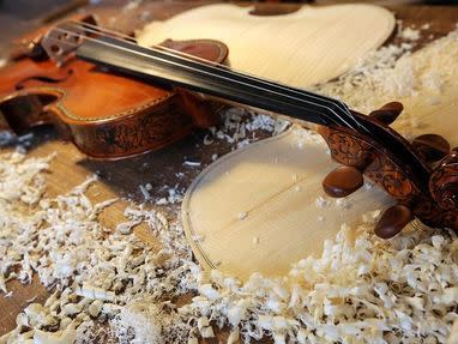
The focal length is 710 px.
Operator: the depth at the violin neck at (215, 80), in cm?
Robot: Approx. 49.5 cm
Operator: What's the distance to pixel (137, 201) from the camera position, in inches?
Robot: Approx. 20.3 in
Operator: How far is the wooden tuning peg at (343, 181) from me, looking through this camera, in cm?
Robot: Approx. 41.6 cm
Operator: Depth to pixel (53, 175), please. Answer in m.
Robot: Approx. 0.574 m
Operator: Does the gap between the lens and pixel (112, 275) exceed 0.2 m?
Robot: Yes
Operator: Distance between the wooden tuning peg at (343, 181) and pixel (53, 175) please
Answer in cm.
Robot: Approx. 26.3 cm
